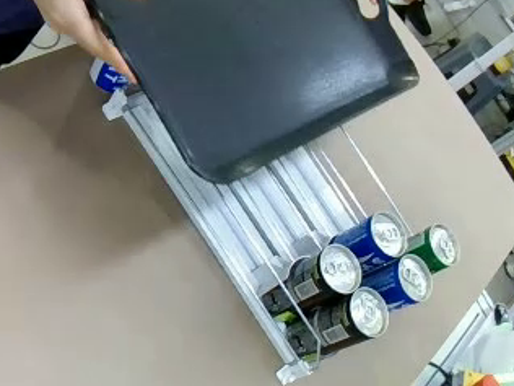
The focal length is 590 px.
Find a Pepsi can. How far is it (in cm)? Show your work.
Position in the image: (378, 240)
Edge pixels: (361, 223), (383, 263)
Size in the image = sqrt((383 - 361)**2 + (263 - 223)**2) = 46 px
Physical size ~ 4.8 cm
Depth = focal length * physical size / size in the image = 590 * 4.8 / 46 = 61.6 cm
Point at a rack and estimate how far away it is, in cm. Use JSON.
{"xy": [272, 219], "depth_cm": 70.7}
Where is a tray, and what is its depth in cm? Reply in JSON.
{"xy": [254, 52], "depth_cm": 57.0}
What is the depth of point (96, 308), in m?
0.583
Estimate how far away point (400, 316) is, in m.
0.760
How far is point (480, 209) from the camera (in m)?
0.932
